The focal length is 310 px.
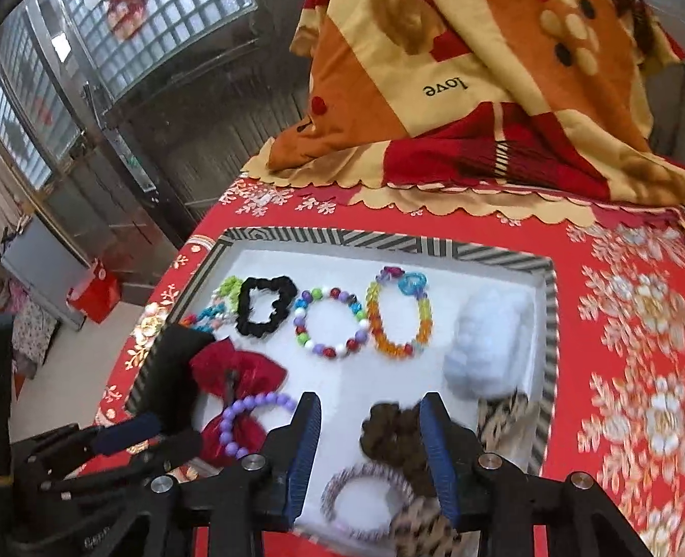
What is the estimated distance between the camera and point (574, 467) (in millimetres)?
136

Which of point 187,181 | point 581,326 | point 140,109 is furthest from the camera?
point 187,181

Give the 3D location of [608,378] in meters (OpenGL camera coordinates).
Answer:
(0.198, -0.067, -0.164)

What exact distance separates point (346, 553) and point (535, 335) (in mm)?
196

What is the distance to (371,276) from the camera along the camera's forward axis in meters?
0.281

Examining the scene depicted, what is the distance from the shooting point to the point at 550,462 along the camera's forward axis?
145mm

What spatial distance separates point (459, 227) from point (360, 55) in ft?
0.941

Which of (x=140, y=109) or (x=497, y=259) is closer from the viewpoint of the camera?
(x=497, y=259)

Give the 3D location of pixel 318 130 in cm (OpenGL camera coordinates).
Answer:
(-3.8, 22.2, -43.5)

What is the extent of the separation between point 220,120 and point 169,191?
17.59 inches

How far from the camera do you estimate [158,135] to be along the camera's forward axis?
0.809 m

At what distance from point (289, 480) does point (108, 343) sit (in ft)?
7.623

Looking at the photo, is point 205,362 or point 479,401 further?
point 205,362

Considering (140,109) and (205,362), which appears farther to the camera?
(140,109)

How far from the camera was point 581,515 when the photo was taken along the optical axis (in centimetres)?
4.1

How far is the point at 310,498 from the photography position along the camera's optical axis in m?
0.175

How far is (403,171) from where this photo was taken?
35.1 cm

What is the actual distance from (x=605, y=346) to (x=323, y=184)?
363 millimetres

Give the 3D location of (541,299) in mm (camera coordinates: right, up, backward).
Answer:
(153, -12, -208)

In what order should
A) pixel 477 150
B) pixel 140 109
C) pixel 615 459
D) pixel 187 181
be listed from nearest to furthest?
pixel 615 459 → pixel 477 150 → pixel 140 109 → pixel 187 181

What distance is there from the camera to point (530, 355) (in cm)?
19.4

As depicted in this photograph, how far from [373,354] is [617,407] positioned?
0.197 metres

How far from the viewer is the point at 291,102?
24.88 inches
